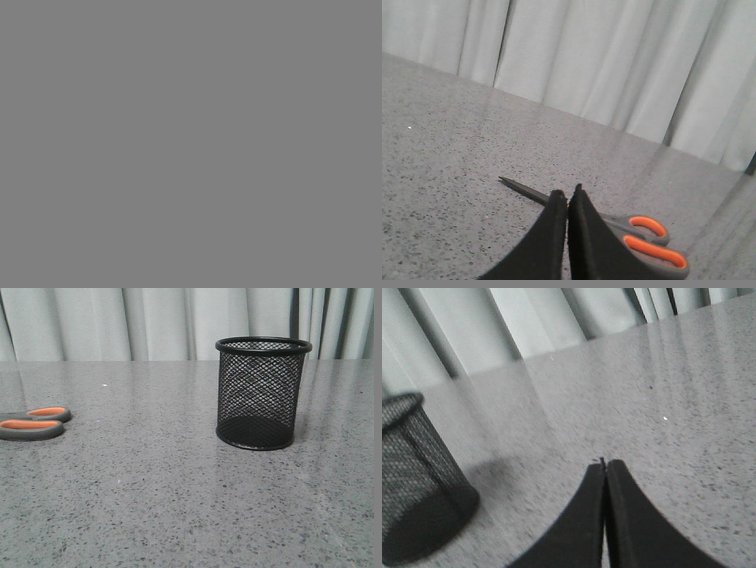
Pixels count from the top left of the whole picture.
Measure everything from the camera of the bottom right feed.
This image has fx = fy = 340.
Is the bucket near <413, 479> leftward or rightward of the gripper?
Left
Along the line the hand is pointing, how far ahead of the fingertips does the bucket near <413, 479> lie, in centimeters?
~10.2 cm
